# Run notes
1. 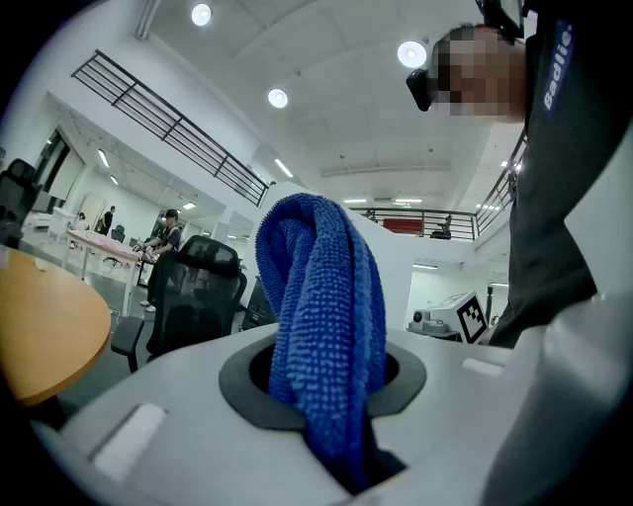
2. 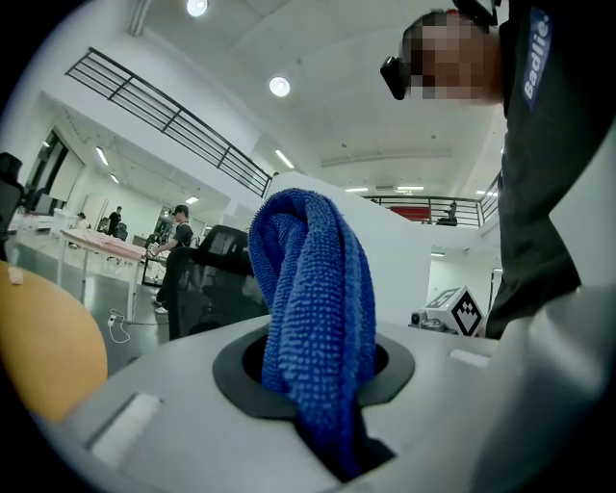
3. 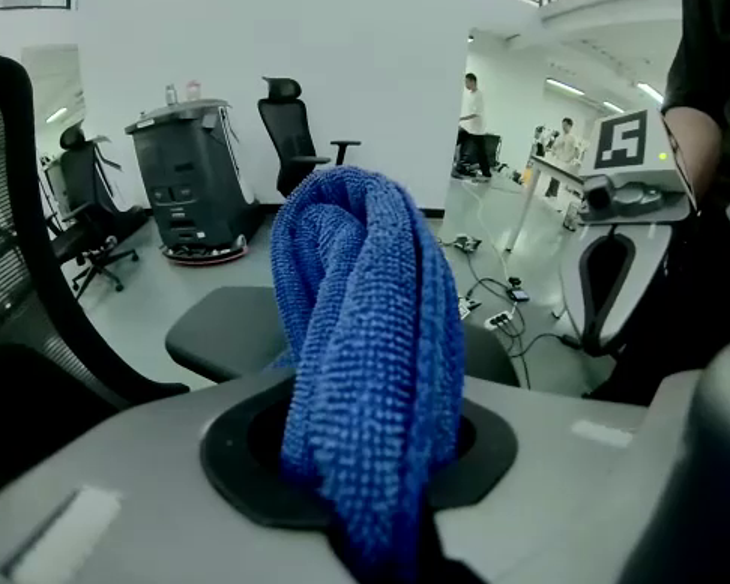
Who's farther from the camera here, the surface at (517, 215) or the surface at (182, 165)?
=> the surface at (517, 215)
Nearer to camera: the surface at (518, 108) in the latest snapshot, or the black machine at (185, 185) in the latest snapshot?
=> the black machine at (185, 185) in the latest snapshot
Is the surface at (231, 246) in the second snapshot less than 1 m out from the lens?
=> yes
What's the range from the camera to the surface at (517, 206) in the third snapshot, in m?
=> 2.38 m
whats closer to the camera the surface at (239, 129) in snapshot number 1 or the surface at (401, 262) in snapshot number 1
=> the surface at (401, 262) in snapshot number 1
